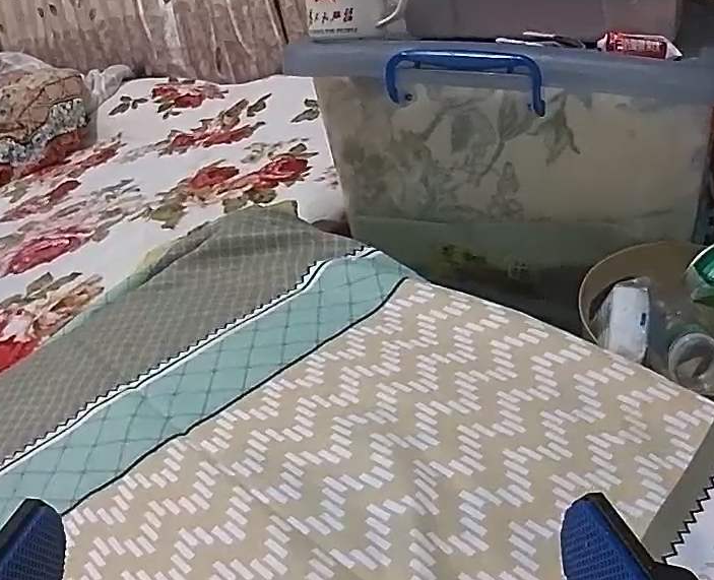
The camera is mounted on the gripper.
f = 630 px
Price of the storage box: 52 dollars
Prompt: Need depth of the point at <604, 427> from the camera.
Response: 36.2 centimetres

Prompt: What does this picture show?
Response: It shows a patterned cloth spread out in front of a floral-covered bed or seat, with a big translucent plastic box and a round bin nearby.

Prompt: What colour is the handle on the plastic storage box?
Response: The handle is blue.

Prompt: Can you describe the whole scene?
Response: A fabric with several patterned sections fills the foreground, with two dark blue gripper tips at the bottom edge. Behind it are bedding printed with red flowers and a lidded plastic storage box with a mug and other items on top. A round bin holding a few discarded-looking items sits on the right.

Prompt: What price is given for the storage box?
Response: The price given is 52 dollars.

